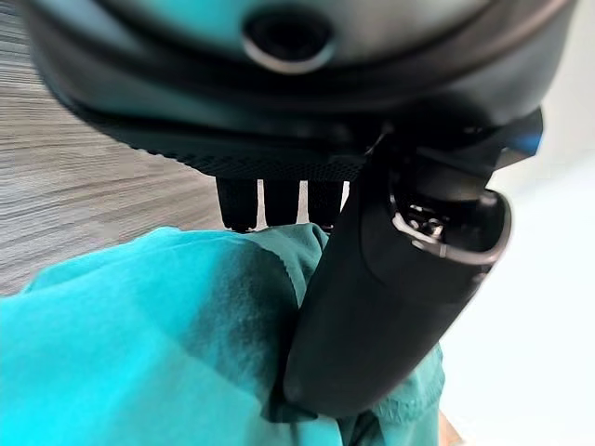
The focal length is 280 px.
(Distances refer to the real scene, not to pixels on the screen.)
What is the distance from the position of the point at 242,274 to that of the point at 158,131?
1.57 inches

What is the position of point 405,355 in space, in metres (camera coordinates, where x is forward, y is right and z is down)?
(0.067, 0.023, 0.029)

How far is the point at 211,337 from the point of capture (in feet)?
0.25

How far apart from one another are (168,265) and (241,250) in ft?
0.07

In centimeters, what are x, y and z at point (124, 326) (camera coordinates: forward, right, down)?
(7.6, -5.0, 2.5)

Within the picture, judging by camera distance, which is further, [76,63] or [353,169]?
[353,169]

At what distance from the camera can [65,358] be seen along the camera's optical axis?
0.07 m

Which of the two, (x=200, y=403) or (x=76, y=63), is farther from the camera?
(x=200, y=403)

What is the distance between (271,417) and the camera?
7.6 centimetres

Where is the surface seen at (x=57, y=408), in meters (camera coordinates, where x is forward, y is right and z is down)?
(0.064, -0.058, 0.040)

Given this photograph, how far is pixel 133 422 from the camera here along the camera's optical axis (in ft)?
0.21

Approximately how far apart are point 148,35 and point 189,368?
0.07 m

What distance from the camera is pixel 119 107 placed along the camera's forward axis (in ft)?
0.17

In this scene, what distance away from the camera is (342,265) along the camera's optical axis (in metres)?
0.06

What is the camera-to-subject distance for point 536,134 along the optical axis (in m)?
0.06

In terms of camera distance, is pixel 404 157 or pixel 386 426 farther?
pixel 386 426

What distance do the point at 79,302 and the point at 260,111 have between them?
74 mm

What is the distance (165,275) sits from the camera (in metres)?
0.08

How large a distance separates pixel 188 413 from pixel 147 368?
0.01 m

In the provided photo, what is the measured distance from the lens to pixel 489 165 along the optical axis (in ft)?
0.19

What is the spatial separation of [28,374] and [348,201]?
0.287 ft
